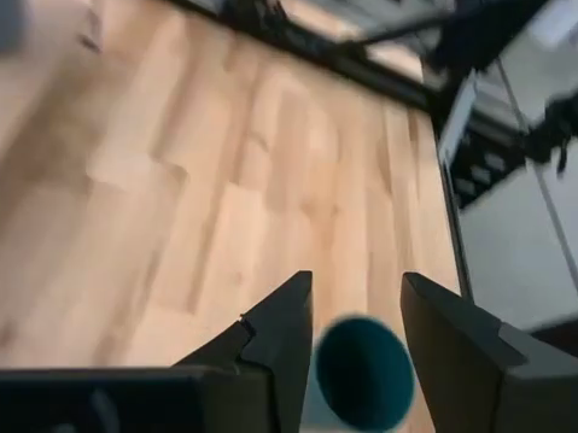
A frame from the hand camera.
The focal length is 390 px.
The surface at column 435, row 259 further away than the surface at column 39, row 199?
=> Yes
Estimate how far from the lens the surface at column 385, row 249 is.
=> 0.490 m
Estimate the distance between the camera and the surface at column 110, row 91.
=> 0.462 m
What depth does the camera see the surface at column 237, row 130 at?
=> 0.502 m
How long would a straight line from the surface at column 110, row 91 to the surface at column 237, row 130 be?
=> 0.147 m
Is the surface at column 317, row 229 out past 0.3 m from the camera?
=> Yes
Does the surface at column 122, row 16 lie beyond 0.98 m of the camera?
=> No
